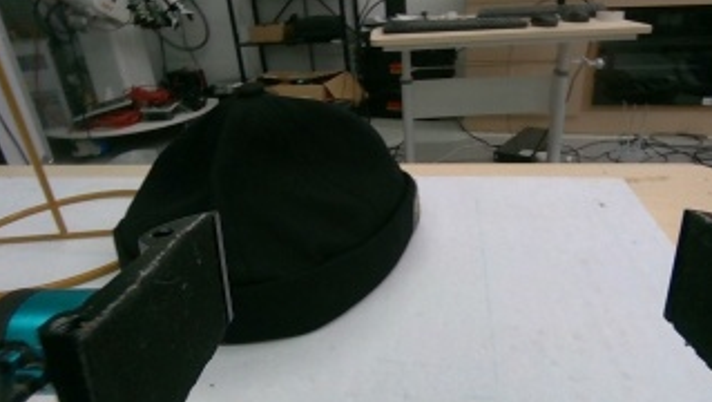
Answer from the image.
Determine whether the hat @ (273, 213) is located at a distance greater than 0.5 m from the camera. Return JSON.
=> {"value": false}
